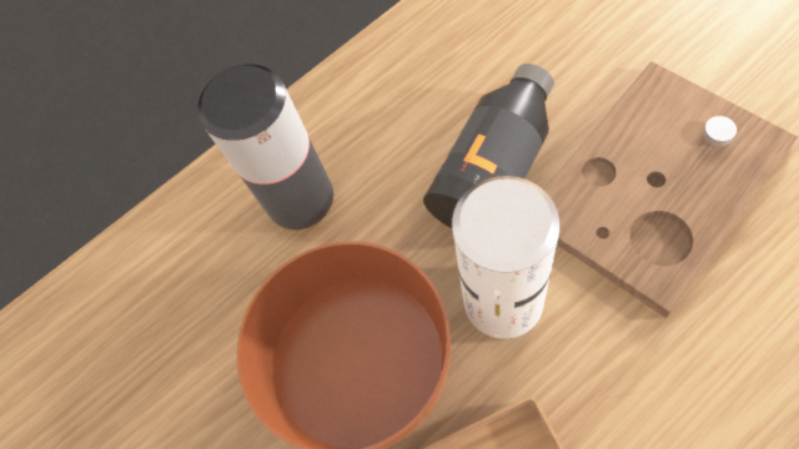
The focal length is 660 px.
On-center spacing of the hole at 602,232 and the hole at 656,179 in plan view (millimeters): 56
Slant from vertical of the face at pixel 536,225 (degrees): 90
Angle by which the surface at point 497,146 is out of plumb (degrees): 76
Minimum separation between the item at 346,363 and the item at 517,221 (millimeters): 14
